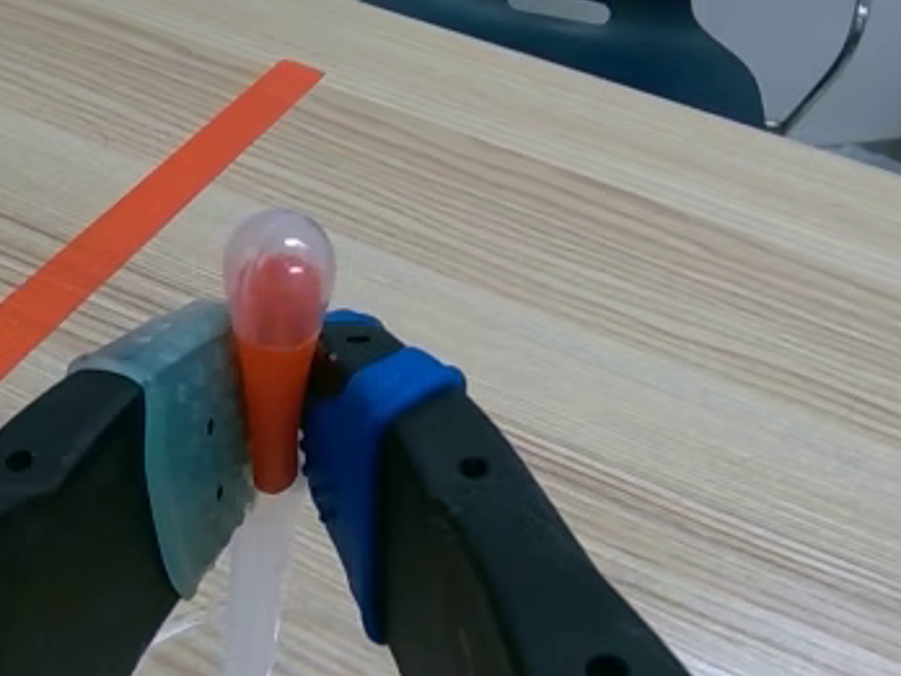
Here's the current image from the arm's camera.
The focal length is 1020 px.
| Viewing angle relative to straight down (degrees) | 46° |
